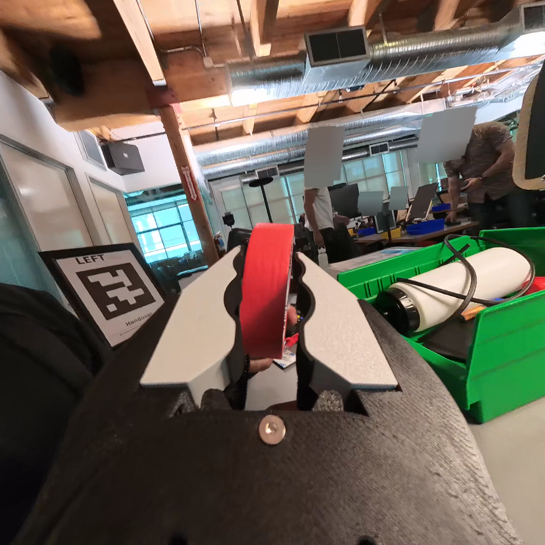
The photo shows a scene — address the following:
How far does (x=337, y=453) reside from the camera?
4.7cm

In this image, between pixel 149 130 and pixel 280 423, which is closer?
pixel 280 423

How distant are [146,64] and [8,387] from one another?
10.884 ft

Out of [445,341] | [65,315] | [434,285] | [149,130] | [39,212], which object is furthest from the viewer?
[149,130]

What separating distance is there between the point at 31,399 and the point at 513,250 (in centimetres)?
62.4

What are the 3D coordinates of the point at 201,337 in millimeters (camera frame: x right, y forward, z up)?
(-24, 76, -22)

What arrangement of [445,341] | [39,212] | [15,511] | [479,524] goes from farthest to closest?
[39,212], [445,341], [15,511], [479,524]

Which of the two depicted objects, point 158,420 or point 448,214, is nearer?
point 158,420

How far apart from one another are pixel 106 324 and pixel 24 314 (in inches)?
11.81

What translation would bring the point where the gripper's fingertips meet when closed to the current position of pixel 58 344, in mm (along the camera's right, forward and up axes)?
(-280, 148, -110)

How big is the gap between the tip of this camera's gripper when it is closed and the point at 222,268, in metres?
0.048

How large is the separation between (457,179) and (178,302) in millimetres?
3782

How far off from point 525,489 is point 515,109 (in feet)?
25.205

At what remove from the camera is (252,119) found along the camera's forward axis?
4060 mm

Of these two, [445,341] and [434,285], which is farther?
[434,285]

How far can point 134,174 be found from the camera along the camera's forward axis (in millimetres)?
3969

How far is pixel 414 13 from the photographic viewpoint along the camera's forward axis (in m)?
2.996

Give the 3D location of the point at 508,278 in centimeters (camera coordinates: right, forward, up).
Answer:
(32.4, 31.4, -0.8)

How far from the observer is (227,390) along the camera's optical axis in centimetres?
24.6

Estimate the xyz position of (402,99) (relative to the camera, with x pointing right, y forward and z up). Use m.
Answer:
(2.700, 4.734, 3.588)

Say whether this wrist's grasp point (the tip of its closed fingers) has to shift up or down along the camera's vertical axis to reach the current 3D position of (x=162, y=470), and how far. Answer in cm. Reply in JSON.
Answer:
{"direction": "down", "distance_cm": 5.3}

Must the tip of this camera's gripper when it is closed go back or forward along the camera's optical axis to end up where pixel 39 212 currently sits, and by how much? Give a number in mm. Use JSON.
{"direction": "forward", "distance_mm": 2058}

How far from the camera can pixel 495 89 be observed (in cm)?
458.5

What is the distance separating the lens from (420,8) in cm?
295.8

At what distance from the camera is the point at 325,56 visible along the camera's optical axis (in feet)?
7.589

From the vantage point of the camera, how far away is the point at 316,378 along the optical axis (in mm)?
72

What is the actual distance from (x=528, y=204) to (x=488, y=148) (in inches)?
35.83
